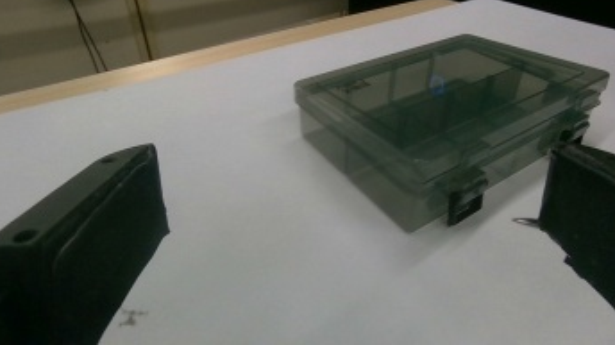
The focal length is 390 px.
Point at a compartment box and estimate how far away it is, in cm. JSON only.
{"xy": [451, 118], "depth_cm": 31.3}
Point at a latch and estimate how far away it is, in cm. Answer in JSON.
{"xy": [467, 202], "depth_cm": 23.6}
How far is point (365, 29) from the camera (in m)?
0.529
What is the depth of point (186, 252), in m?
0.225
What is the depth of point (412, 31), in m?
0.523
